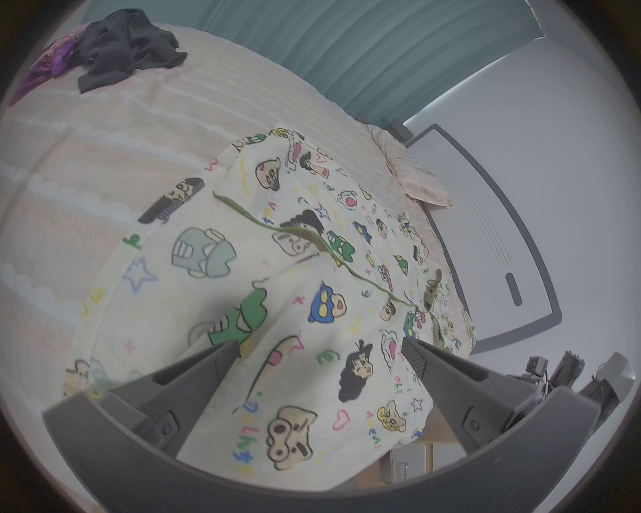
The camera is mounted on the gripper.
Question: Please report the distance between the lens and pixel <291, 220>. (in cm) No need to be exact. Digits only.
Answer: 19

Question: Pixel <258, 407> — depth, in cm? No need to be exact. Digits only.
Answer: 9

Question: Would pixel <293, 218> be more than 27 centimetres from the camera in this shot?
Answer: No

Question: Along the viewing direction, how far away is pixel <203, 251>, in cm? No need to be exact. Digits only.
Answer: 12

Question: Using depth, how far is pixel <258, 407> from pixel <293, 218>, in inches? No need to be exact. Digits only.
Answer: 7

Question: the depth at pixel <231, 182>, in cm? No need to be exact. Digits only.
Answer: 15

